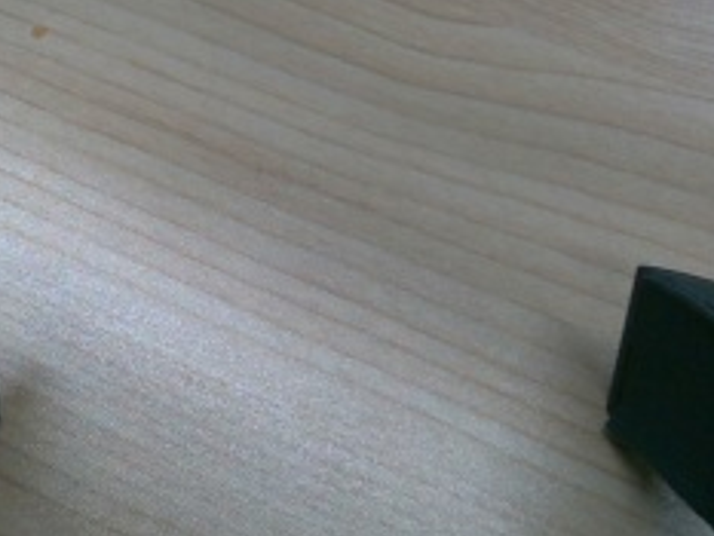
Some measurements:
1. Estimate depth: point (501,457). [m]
0.100 m
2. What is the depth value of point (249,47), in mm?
126 mm
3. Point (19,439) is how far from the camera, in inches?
3.5 in
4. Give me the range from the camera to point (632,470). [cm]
10.2 cm
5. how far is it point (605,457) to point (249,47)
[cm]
9.2 cm
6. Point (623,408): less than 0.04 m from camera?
No
